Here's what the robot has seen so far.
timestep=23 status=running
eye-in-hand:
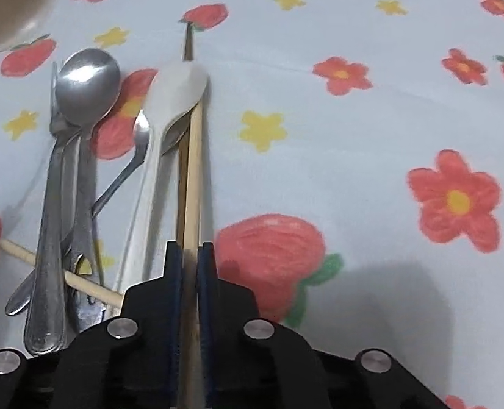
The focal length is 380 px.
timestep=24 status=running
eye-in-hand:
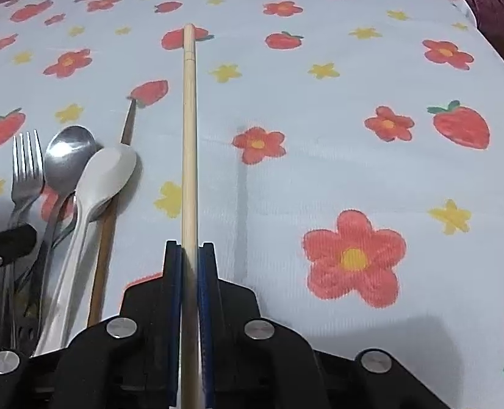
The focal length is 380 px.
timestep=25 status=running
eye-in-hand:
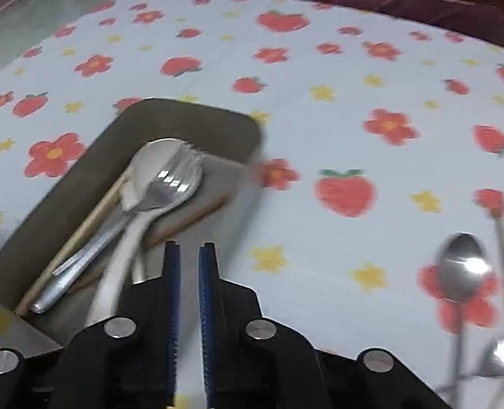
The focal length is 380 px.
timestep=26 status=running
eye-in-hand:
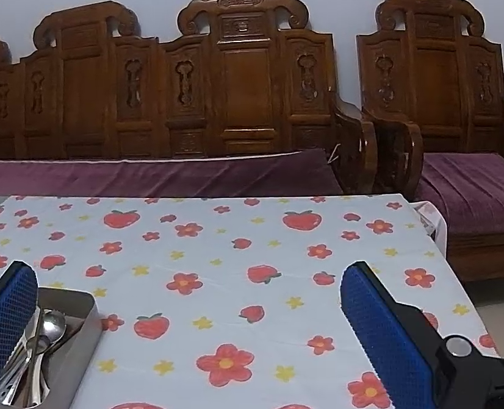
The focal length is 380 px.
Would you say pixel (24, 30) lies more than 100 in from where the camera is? no
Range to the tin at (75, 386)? Around 14.9 in.
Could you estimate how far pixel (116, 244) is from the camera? About 27.2 in.
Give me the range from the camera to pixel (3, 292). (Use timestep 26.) Somewhere near 3.3 in.
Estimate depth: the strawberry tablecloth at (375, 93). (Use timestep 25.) Maybe 15.6 in.
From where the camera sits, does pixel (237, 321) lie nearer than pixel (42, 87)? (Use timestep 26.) yes
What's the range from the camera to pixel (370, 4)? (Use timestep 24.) Depth: 14.8 in.
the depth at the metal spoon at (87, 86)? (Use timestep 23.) I'd say 7.2 in.
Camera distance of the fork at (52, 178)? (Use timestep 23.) Roughly 6.9 in from the viewpoint.
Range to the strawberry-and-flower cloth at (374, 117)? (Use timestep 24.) Around 10.0 in.
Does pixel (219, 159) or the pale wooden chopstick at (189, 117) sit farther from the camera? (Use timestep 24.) Pixel (219, 159) is deeper.
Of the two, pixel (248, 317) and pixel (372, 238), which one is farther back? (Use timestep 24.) Pixel (372, 238).
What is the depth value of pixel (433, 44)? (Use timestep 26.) 52.0 in from the camera.
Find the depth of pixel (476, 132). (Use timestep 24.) The depth is 9.4 in.
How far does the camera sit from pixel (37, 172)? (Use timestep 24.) That's 9.3 in.
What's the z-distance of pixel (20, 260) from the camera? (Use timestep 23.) Roughly 6.0 in.
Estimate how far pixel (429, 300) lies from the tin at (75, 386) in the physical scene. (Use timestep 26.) It comes to 19.8 in.
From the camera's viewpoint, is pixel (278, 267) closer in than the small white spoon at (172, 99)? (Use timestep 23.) yes
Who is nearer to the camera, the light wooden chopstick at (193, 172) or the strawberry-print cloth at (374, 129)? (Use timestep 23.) I'd say the light wooden chopstick.
